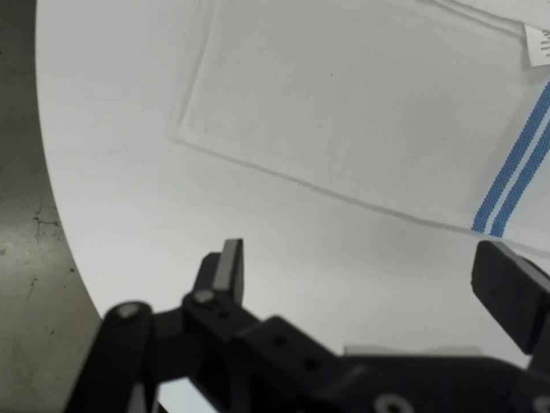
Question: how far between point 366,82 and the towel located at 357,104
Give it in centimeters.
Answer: Approximately 1.6 cm

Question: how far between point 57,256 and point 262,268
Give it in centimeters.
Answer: Approximately 108.4 cm

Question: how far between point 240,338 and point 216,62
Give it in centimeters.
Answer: Approximately 25.7 cm

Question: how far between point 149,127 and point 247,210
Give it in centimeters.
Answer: Approximately 10.0 cm

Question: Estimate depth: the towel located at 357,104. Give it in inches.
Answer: Approximately 12.1 in

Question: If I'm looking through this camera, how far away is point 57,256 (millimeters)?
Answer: Approximately 1239 mm

